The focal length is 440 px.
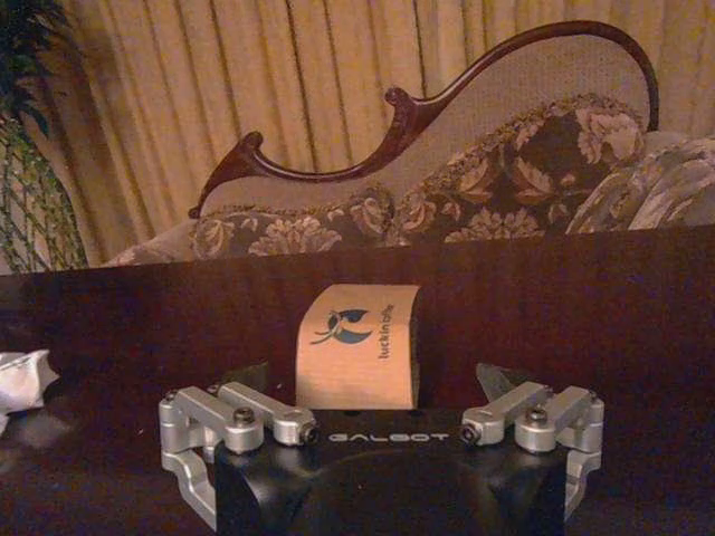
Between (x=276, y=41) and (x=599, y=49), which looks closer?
(x=599, y=49)

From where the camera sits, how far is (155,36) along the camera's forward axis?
2.085 m

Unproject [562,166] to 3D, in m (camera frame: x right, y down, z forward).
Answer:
(0.576, -0.286, 1.193)

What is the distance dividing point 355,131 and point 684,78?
54.42 inches

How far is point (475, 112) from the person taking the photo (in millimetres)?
1415

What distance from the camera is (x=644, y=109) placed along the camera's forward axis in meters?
1.330

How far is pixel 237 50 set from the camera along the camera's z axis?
6.695ft

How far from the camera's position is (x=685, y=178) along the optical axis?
0.781 meters

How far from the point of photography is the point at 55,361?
0.336 metres

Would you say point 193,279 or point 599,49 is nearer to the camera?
point 193,279

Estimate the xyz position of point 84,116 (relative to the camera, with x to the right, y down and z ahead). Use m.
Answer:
(-1.427, -0.822, 2.301)

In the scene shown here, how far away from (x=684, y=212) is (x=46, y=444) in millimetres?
859

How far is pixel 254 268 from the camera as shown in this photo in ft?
1.483

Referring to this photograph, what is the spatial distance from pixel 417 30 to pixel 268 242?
45.09 inches

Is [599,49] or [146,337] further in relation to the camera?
[599,49]

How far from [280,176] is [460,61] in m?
0.927

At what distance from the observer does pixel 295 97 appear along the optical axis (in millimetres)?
2072
